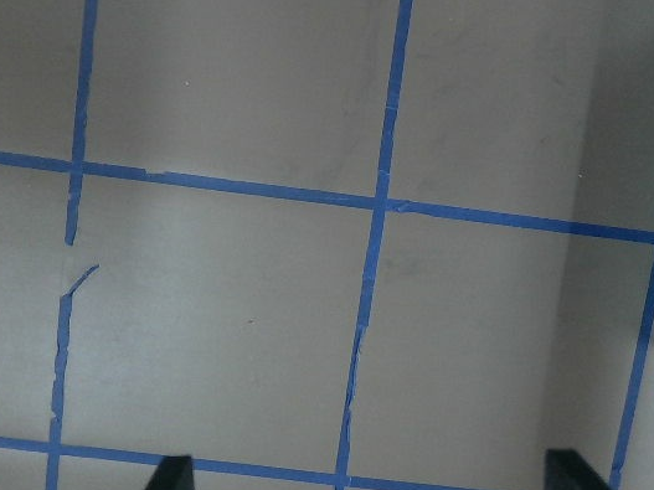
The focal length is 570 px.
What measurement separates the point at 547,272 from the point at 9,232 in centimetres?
44.4

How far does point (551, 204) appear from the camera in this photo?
47.3cm

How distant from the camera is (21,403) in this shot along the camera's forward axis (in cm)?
48.2

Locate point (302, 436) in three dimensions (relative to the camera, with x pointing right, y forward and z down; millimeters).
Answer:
(-21, 490, 164)

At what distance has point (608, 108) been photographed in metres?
0.465

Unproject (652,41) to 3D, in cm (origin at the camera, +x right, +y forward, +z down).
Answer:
(26.1, 46.0, -16.4)

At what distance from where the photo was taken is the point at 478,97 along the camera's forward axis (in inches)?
18.20

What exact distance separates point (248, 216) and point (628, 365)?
0.347 meters

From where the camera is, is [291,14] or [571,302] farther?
[571,302]

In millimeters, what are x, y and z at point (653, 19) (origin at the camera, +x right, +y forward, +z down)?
(261, 459, -181)

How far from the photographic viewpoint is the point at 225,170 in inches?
18.28

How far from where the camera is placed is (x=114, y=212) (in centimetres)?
46.6

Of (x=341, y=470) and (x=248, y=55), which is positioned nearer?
(x=248, y=55)

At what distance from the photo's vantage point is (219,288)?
475mm

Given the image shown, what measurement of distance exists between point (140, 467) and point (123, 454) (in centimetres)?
1.8

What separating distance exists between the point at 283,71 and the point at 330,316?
20.3cm

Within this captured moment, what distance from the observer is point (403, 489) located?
497 millimetres

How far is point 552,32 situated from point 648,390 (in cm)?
31.2

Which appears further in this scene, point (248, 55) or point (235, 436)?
point (235, 436)

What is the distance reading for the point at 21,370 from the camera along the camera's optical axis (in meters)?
0.479

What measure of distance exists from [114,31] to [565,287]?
0.420 m
